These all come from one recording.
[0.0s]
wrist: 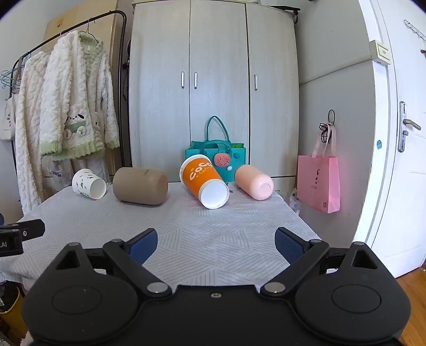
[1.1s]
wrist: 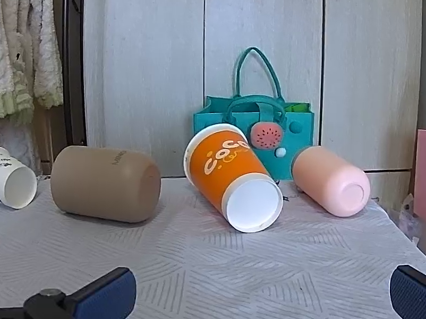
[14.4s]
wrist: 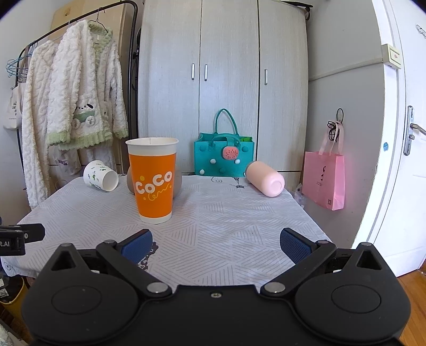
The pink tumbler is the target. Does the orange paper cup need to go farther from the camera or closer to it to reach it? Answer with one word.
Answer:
Farther.
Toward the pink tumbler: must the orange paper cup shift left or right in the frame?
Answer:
Right.
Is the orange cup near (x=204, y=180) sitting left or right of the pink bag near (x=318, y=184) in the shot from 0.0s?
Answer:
Left.
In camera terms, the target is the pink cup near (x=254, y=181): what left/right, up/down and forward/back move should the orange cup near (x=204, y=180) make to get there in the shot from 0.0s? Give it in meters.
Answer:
Right by 0.105 meters, down by 0.001 meters and forward by 0.033 meters.
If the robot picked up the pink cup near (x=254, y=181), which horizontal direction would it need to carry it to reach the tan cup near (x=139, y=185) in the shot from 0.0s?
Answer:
Left.
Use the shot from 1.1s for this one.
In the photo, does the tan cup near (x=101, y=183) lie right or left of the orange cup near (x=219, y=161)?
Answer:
Left.
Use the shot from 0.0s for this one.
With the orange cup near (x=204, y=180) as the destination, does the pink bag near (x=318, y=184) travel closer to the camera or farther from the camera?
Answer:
Closer.
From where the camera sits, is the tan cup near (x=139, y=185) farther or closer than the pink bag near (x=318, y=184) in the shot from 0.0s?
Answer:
Closer.
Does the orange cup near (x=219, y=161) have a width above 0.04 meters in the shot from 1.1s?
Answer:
Yes.
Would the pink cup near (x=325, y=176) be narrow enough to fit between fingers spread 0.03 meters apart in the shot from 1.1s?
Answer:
No.
